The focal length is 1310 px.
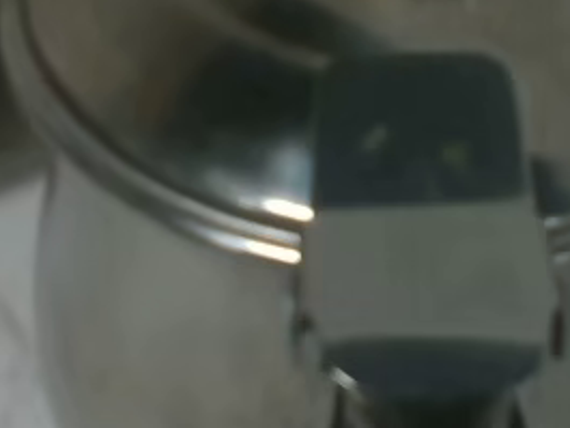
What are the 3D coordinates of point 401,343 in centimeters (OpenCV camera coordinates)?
(0.8, 0.9, 8.8)

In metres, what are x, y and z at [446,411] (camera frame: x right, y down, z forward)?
(0.011, 0.013, 0.086)

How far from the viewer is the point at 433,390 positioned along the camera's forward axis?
86 mm

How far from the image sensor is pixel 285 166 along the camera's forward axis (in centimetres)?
12.2

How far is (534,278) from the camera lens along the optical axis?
0.294ft

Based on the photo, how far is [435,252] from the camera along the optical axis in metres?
0.092

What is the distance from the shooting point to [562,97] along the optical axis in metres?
0.125

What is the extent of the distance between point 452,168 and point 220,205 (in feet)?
0.105

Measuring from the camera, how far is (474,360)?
8.7 cm

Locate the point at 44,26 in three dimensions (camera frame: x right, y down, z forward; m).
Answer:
(-0.025, -0.019, 0.136)

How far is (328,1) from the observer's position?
0.426 ft

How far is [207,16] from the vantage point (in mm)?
131

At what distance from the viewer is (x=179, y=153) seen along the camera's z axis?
126 mm

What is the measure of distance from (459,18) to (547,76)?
0.011 m
